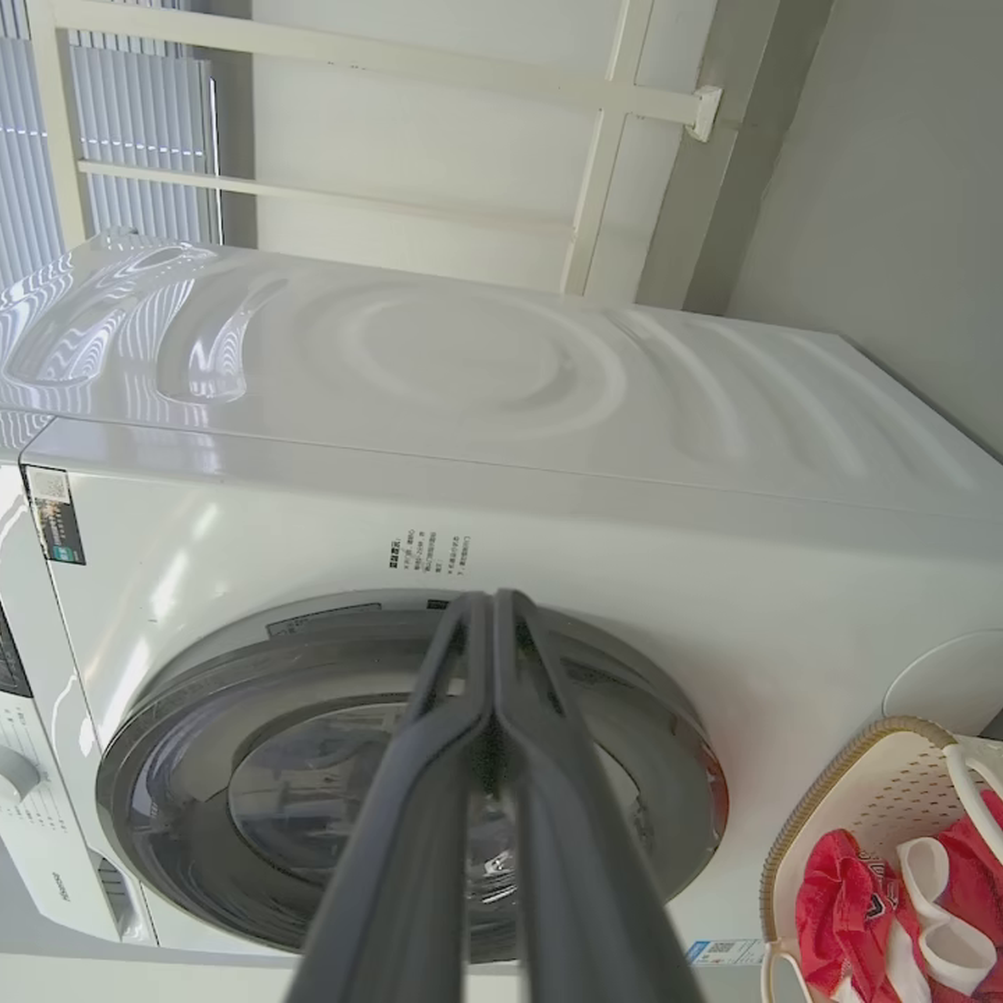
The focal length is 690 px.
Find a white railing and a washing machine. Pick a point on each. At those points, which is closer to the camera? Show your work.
White railing: at (610, 92), depth ≈ 109.0 cm
Washing machine: at (188, 471), depth ≈ 41.0 cm
Comparison: 41.0 < 109.0
Answer: washing machine
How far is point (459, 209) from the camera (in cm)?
127.6
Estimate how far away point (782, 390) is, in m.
0.635
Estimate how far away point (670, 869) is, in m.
0.581
